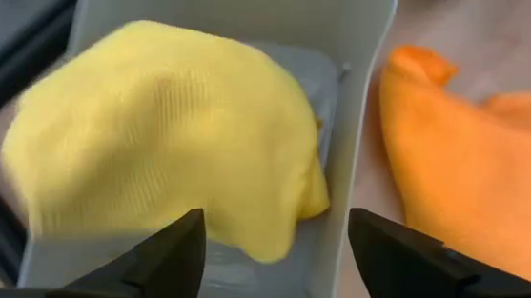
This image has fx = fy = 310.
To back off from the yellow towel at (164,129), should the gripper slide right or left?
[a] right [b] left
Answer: [a] right
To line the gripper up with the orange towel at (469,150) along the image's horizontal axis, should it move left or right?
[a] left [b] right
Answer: [b] right
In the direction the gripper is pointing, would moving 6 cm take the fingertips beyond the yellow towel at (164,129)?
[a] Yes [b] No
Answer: [a] Yes
